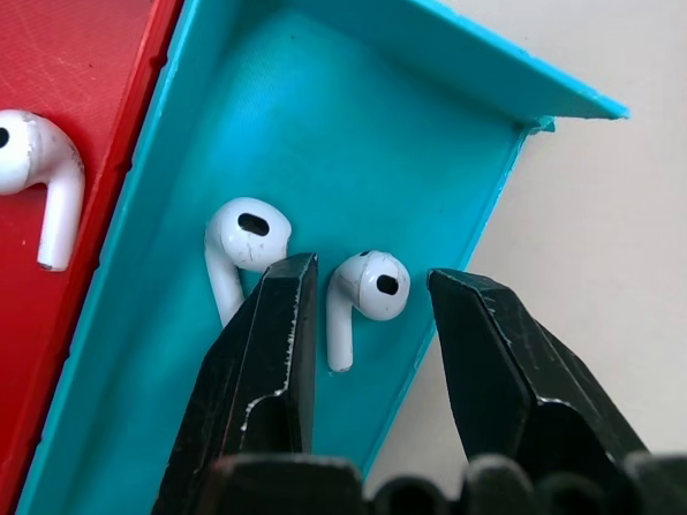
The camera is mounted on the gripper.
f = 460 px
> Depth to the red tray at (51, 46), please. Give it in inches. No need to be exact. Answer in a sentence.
In camera coordinates, the red tray at (51, 46) has a depth of 3 inches.
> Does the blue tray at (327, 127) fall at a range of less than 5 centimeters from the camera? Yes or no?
no
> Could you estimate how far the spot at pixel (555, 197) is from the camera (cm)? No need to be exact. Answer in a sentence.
Relative to the camera, the spot at pixel (555, 197) sits at a depth of 11 centimeters.
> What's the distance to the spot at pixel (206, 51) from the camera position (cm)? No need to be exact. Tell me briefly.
The depth of the spot at pixel (206, 51) is 8 centimeters.
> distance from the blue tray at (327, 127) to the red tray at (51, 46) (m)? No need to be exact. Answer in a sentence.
The blue tray at (327, 127) and the red tray at (51, 46) sit about 0.06 meters from each other.
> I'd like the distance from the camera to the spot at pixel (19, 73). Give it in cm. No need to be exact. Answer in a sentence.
The spot at pixel (19, 73) appears at a camera distance of 9 centimeters.
